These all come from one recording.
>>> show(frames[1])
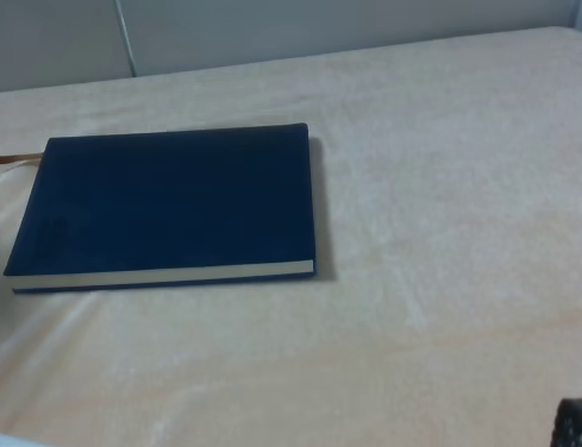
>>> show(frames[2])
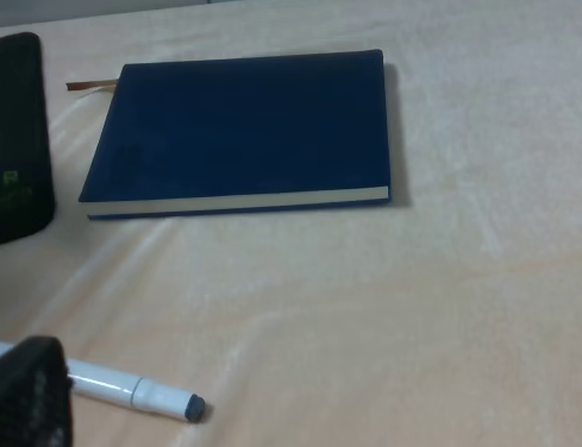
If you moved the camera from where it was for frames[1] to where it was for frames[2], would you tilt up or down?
Down.
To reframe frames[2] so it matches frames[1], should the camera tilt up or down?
Up.
